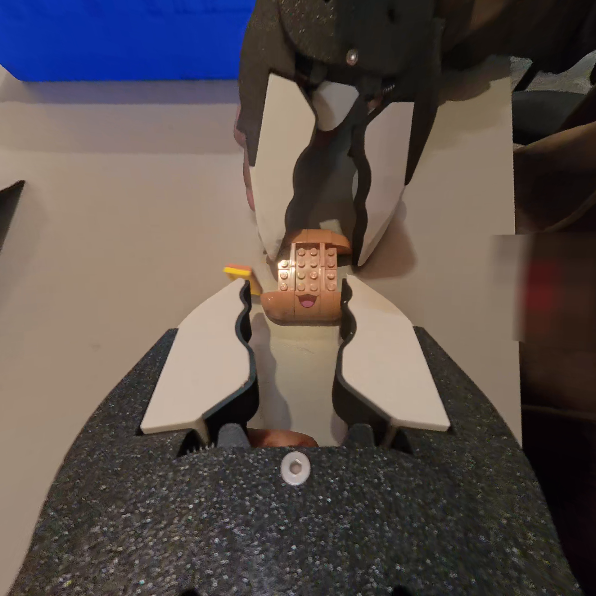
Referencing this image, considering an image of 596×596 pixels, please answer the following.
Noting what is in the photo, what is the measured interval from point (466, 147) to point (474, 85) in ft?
0.249

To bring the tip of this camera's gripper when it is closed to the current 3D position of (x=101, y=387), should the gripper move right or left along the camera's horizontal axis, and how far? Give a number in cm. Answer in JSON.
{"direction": "left", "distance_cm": 12.8}

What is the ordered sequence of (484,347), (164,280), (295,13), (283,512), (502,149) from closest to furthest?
(283,512) → (295,13) → (484,347) → (164,280) → (502,149)

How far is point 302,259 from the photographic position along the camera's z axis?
0.162 metres

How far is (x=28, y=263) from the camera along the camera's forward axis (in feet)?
0.639

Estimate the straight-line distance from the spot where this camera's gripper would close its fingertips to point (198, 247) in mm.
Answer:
95

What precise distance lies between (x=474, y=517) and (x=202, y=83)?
1.145 feet

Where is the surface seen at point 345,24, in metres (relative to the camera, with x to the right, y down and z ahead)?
(0.021, -0.121, 0.111)

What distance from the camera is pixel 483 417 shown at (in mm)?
63

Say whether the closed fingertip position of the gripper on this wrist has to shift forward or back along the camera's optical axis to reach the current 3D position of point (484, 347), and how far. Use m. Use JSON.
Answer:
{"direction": "forward", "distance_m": 0.018}

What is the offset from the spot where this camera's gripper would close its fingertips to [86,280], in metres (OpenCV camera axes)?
(-0.159, -0.004, 0.044)

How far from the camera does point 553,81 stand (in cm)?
117.1

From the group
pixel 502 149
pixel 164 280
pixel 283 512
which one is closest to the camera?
pixel 283 512

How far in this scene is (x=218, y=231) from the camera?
0.647 ft

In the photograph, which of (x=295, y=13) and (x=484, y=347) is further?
(x=484, y=347)

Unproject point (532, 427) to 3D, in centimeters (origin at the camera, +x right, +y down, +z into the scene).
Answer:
(15.6, 8.6, 16.6)

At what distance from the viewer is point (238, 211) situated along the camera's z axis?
7.95 inches

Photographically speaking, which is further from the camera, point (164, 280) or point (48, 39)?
point (48, 39)

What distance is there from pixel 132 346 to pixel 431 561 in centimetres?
18.9

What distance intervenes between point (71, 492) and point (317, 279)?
133 mm

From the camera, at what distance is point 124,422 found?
6.2 cm

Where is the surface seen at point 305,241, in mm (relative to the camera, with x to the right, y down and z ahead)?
(5, -37, 161)

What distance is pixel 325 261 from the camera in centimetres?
16.2

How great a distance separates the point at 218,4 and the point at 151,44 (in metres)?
0.074

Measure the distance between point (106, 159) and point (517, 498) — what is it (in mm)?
321

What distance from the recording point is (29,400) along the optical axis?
16.3cm

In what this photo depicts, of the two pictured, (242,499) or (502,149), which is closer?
(242,499)
